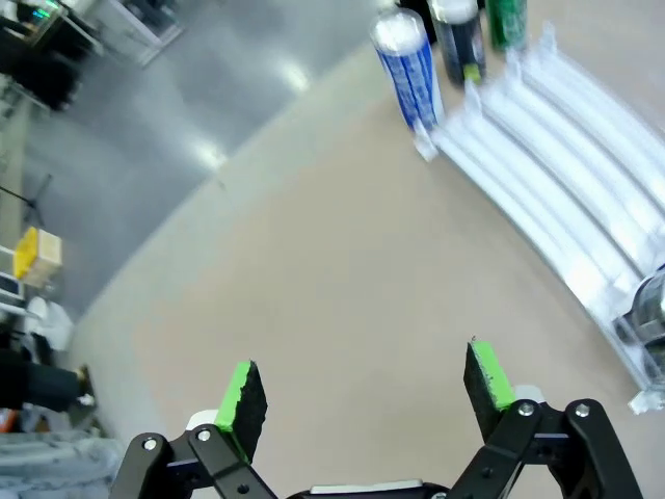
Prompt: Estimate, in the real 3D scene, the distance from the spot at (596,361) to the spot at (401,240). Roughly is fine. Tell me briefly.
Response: That's roughly 25 cm.

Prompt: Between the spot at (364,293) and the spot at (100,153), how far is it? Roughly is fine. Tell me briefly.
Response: approx 271 cm

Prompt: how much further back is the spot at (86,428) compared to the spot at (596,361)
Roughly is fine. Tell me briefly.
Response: About 131 cm.

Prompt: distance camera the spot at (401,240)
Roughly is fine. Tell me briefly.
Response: Roughly 41 cm from the viewpoint.

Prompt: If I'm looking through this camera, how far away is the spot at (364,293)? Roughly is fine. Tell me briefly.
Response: Around 41 cm.

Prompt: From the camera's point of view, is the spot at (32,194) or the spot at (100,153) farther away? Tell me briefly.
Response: The spot at (32,194) is the farther one.

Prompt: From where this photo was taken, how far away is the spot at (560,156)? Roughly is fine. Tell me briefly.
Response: Somewhere near 36 cm.

